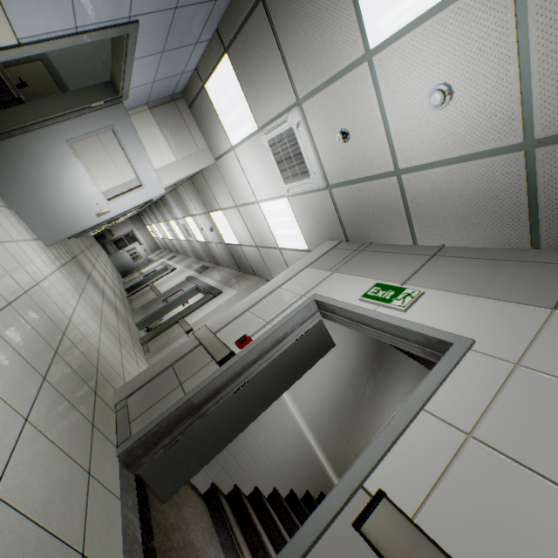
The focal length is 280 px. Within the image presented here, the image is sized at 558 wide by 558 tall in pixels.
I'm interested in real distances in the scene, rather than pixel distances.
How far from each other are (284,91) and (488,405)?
138 inches

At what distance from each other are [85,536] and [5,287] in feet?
6.41

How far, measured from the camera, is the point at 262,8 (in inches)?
112

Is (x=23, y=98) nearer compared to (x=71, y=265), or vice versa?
(x=23, y=98)

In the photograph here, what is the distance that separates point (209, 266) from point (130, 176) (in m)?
5.97

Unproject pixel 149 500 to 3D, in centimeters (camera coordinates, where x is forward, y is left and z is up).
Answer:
(211, 98, -168)

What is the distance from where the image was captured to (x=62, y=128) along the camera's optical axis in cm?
381

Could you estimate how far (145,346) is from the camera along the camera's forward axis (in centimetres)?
672

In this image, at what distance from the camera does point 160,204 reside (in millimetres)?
12281

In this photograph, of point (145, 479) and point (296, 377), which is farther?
point (296, 377)

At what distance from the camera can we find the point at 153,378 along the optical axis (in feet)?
9.45

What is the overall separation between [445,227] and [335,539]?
2534mm

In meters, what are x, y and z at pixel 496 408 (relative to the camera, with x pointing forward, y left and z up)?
(1.33, -1.04, -0.62)

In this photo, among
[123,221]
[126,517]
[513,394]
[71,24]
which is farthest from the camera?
[123,221]

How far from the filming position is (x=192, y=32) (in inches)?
133

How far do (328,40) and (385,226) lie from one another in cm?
186

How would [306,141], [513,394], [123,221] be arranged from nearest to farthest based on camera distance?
[513,394], [306,141], [123,221]

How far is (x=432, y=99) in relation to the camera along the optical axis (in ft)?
6.81

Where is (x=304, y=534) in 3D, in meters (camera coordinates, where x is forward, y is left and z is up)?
(1.20, -0.11, -1.10)

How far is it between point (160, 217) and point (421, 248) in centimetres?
1370

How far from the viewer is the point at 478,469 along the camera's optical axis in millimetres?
1167

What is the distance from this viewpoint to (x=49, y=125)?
374cm

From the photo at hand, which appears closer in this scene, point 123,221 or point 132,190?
point 132,190
